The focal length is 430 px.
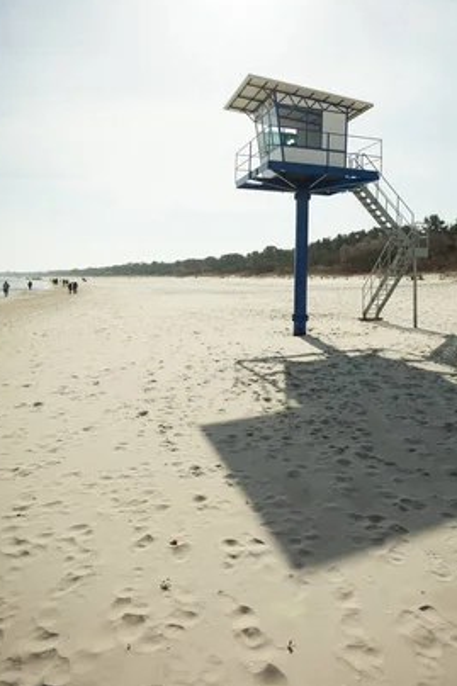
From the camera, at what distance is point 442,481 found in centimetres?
631

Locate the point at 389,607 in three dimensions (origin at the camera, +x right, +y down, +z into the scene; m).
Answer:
(1.50, 2.38, 4.25)

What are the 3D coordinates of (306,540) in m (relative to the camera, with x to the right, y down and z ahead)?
(0.91, 2.19, 5.21)

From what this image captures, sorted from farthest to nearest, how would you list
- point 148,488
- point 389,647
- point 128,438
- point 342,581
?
1. point 128,438
2. point 148,488
3. point 342,581
4. point 389,647

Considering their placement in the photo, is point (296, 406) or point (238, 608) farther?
point (296, 406)

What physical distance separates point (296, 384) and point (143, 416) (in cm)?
402

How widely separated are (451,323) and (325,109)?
38.3 feet

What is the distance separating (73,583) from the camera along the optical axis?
479 cm

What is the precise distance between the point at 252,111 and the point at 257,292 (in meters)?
27.3

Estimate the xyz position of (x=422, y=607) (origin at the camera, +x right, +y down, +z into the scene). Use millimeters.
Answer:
(1794, 2380, 4233)

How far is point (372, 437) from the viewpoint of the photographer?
786 cm

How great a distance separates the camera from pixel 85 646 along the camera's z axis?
4.06m

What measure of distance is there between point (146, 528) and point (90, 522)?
0.74 meters

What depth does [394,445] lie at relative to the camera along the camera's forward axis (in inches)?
295

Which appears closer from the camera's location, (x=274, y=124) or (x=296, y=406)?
(x=296, y=406)

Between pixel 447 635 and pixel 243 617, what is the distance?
1.74m

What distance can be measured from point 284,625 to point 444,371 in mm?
9658

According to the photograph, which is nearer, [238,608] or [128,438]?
[238,608]

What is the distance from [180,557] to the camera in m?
5.09

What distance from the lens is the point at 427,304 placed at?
28145 millimetres

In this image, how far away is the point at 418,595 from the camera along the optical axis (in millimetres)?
4369

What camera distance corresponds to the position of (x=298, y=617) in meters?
4.21

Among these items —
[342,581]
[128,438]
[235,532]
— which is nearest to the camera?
[342,581]
